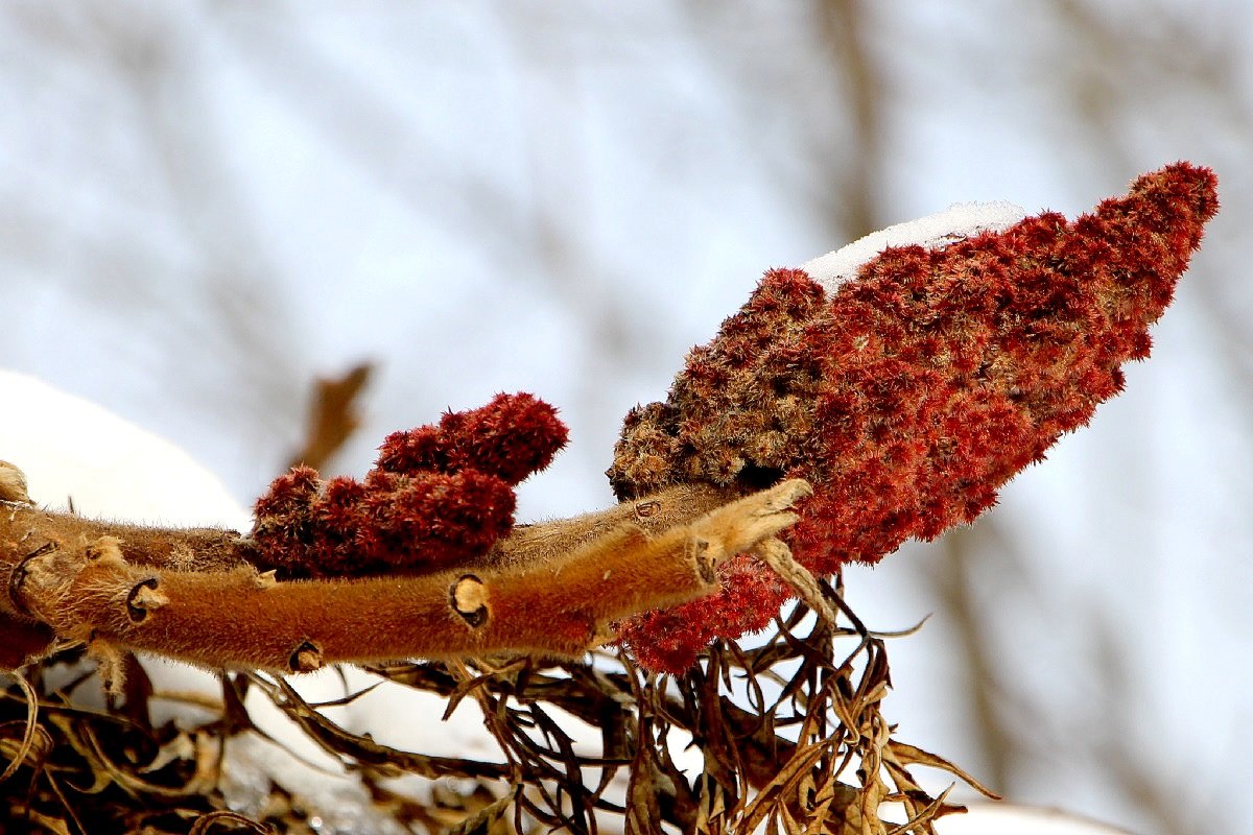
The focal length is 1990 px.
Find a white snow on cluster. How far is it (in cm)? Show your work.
Pixel: (911, 236)
Opposite edges: (801, 268), (1021, 208)
Apparent span = sqrt((1021 - 801)^2 + (268 - 208)^2) = 228 px
True span ≈ 4.7 cm
Distance from the camera = focal length * true span / apparent span = 1990 * 4.7 / 228 = 41.0 cm
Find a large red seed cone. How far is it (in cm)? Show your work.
Pixel: (909, 388)
Opposite edges: (624, 628), (1215, 203)
Apparent span = sqrt((1215 - 624)^2 + (628 - 203)^2) = 728 px
True span ≈ 14.2 cm
Distance from the camera = focal length * true span / apparent span = 1990 * 14.2 / 728 = 38.8 cm
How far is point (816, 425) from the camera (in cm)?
37.4
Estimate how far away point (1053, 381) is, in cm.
39.5
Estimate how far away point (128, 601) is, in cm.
34.0
